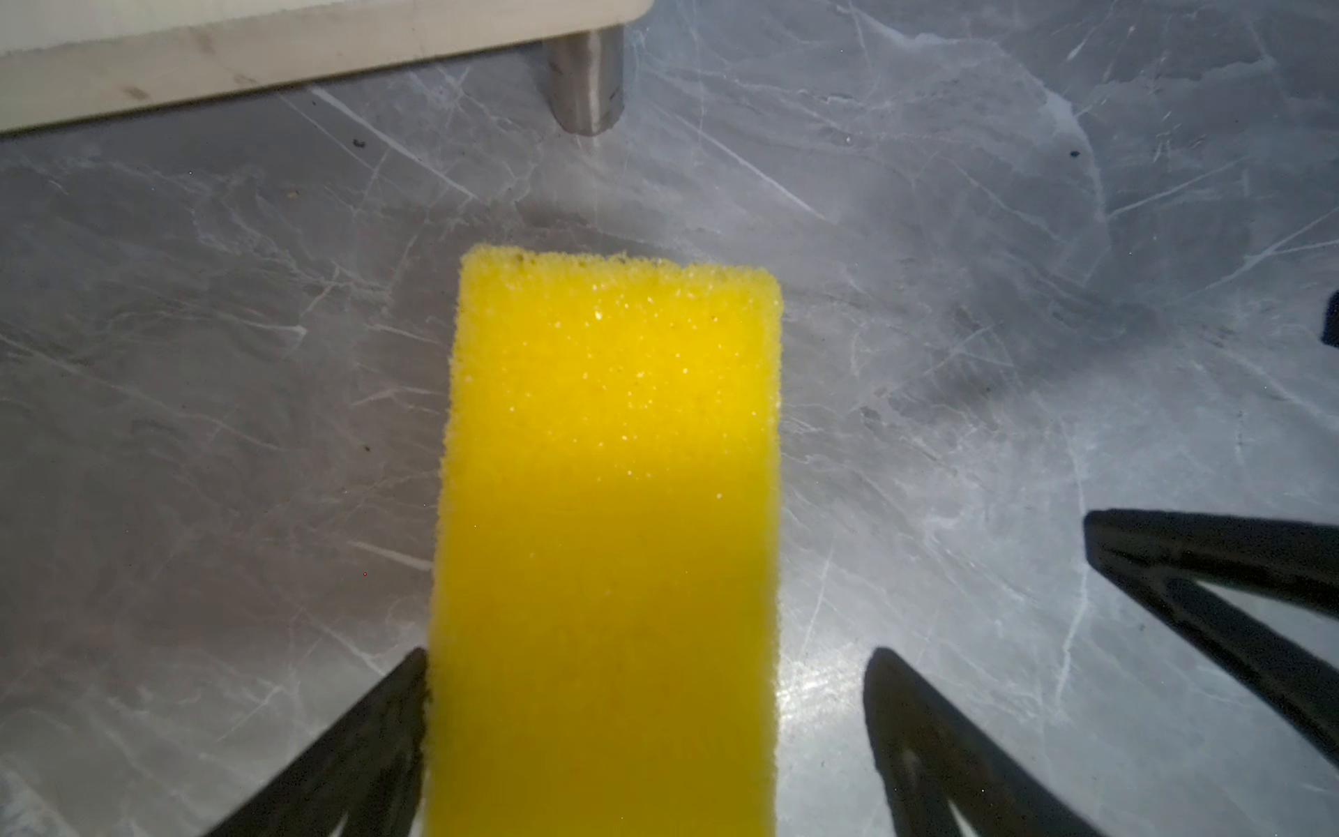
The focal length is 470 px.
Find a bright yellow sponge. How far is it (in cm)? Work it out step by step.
Position in the image: (602, 646)
Edges: (439, 541), (776, 549)
Size in the image = √((776 - 439)² + (549 - 541)²) = 337 px
True size ≈ 6.7 cm
Depth = focal length · true size / size in the image = 470 · 6.7 / 337 = 9.3 cm
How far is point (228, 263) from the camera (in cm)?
15.4
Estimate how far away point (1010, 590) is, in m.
0.167
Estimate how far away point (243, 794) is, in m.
0.142
